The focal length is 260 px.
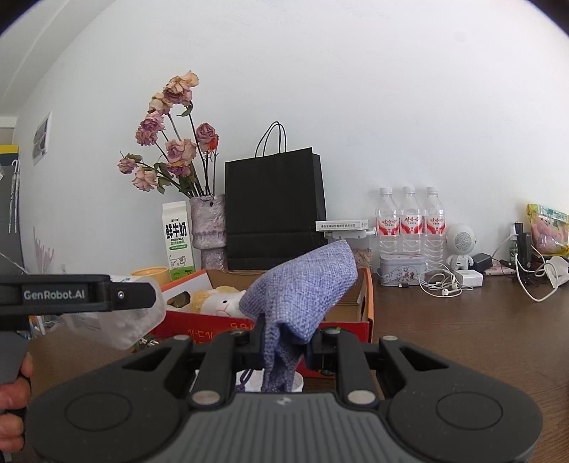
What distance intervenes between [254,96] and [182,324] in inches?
28.28

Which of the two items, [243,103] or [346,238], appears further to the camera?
[243,103]

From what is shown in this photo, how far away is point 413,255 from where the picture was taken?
1.844 feet

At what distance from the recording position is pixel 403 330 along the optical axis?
348 mm

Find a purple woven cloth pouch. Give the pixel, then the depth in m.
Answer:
[302,285], 0.112 m

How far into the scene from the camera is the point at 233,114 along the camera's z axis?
746 mm

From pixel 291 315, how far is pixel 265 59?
880 millimetres

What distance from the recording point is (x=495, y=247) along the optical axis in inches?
22.62

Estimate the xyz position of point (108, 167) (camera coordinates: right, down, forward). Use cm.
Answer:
(-81.0, -40.9, 96.3)

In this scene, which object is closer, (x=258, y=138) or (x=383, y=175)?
(x=383, y=175)

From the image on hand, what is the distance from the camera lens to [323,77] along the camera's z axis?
641 mm

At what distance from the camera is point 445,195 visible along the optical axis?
0.603 meters

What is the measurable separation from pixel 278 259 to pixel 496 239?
0.622 metres

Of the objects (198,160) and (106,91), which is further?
(106,91)

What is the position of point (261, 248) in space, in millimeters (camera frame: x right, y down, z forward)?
(-60, -23, 672)

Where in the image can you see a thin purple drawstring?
(244, 381)

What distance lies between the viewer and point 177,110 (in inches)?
31.27

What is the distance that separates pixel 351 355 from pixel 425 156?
70.1 centimetres

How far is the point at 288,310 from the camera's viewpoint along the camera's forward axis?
103 mm
